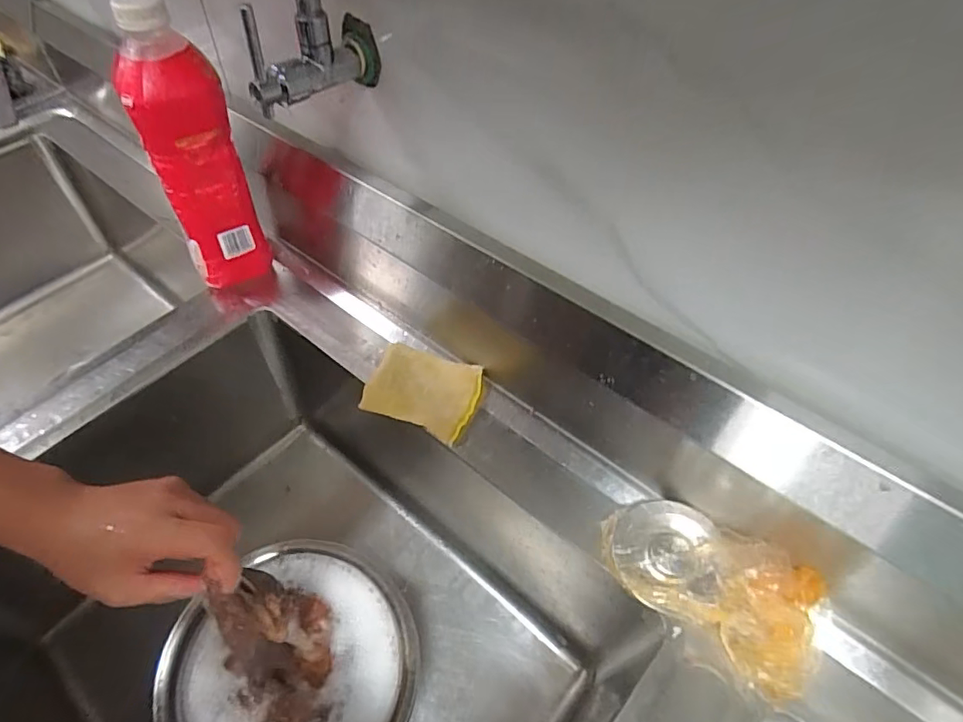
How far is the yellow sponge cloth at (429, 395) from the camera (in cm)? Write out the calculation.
Edge pixels: (374, 369), (476, 412)
Actual size: about 10.6 cm
Size in the image = sqrt((476 - 374)^2 + (412 - 369)^2) = 111 px
Focal length: about 530 px
Depth = focal length * actual size / size in the image = 530 * 10.6 / 111 = 50.6 cm
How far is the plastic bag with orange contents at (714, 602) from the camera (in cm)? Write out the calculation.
Edge pixels: (602, 525), (818, 651)
Actual size: about 17.9 cm
Size in the image = sqrt((818 - 602)^2 + (651 - 525)^2) = 250 px
Depth = focal length * actual size / size in the image = 530 * 17.9 / 250 = 37.9 cm
